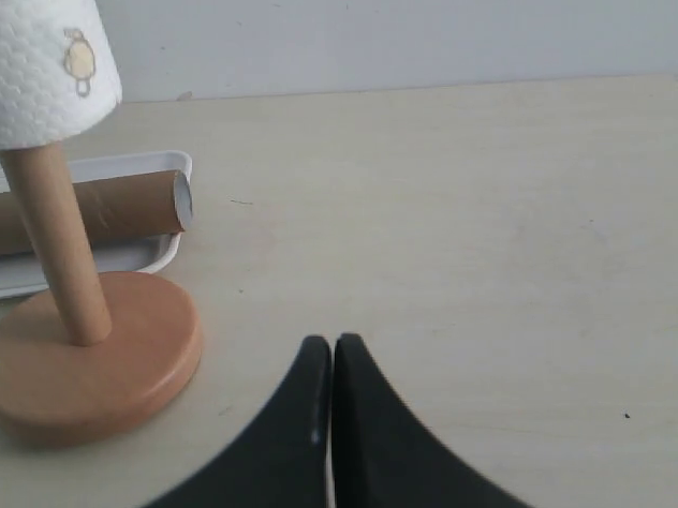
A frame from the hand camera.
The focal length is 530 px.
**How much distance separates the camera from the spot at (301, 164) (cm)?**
51.8

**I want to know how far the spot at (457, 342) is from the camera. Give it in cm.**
33.2

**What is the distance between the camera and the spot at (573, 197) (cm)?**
43.9

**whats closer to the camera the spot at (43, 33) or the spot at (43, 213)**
spot at (43, 33)

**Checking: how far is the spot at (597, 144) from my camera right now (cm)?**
50.3

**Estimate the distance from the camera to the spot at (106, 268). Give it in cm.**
40.9

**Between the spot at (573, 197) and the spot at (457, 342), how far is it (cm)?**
19.0

